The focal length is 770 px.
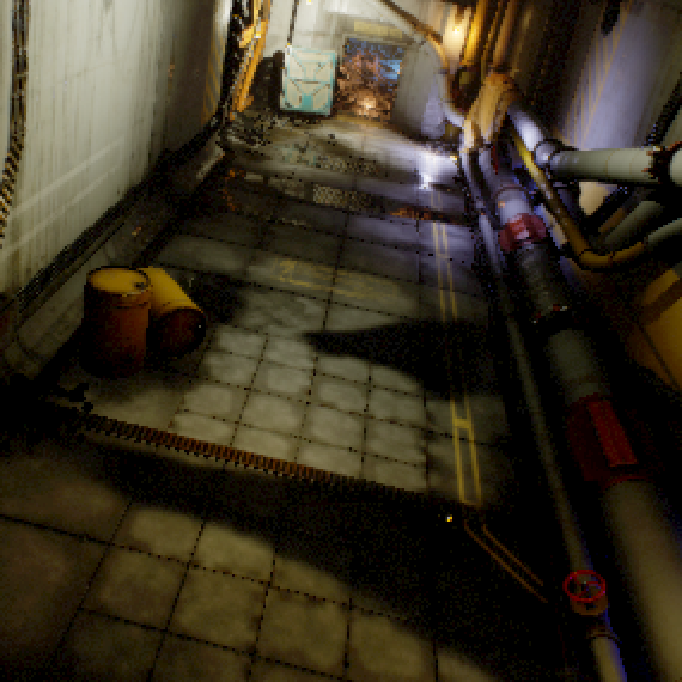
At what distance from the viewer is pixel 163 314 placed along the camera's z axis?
9.54 m

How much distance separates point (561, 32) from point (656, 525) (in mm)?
15675

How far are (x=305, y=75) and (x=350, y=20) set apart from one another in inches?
85.9

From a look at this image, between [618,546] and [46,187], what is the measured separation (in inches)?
289

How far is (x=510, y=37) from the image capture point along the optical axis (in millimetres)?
21873

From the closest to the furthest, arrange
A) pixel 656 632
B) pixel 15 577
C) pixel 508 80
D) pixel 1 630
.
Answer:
pixel 1 630 → pixel 15 577 → pixel 656 632 → pixel 508 80

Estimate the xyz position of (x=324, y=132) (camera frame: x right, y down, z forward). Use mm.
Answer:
(-554, -6205, 22076)

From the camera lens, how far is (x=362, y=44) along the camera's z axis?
128 ft

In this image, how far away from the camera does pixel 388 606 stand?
7.32 m

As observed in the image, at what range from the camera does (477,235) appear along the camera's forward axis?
1642cm

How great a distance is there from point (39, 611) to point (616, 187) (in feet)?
37.0

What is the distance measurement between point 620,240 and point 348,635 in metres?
6.94

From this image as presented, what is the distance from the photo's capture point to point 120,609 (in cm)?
658

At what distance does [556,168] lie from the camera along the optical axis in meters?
13.3

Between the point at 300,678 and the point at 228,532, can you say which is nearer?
the point at 300,678

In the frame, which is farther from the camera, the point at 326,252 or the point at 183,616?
the point at 326,252

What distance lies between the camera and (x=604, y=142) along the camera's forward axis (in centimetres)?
1494

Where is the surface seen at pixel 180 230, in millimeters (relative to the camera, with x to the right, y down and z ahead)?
(-2982, -2059, 13699)

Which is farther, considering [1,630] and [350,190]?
[350,190]

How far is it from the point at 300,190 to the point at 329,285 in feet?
15.9

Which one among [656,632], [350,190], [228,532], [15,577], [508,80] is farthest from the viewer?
[508,80]

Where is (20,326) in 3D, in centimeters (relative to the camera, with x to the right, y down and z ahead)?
(-397, -20, 912)

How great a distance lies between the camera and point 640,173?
941cm
